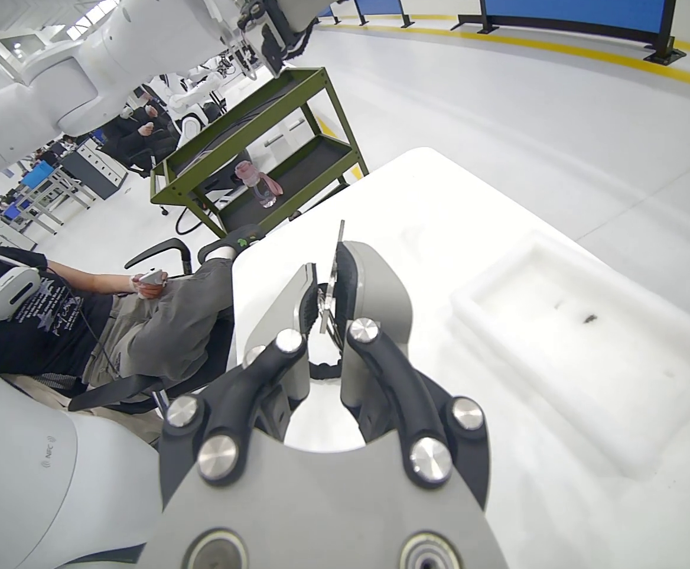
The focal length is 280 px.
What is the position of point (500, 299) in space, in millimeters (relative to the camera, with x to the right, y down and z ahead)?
(216, 20, 396)

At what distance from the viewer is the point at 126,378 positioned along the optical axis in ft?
2.193

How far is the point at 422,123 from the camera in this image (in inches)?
70.22

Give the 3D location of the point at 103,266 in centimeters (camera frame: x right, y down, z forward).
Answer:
(-227.9, -16.7, 250.6)

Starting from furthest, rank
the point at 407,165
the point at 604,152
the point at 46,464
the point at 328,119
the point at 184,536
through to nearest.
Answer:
the point at 328,119, the point at 604,152, the point at 407,165, the point at 46,464, the point at 184,536

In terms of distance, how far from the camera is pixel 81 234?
331.0 centimetres

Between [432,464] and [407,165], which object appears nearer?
[432,464]

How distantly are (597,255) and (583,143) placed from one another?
0.656 m

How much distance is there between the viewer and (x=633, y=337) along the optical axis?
1.013ft

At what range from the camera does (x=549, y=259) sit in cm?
37.7

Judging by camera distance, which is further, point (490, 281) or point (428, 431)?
point (490, 281)

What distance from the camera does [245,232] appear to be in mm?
959

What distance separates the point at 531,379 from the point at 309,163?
1.232m

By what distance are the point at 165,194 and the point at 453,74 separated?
221.6 centimetres

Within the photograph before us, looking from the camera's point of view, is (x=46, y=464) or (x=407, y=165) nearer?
(x=46, y=464)

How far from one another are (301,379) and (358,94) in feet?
9.896

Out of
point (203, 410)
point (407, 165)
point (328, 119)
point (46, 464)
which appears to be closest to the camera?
point (203, 410)

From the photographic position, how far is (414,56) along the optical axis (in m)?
2.455

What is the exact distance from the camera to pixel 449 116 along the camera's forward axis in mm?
1701

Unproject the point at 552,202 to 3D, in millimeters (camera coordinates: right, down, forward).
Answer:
(838, -332, 1105)

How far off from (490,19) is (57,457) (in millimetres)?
3354

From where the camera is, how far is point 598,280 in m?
0.332

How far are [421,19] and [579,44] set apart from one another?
1940 mm
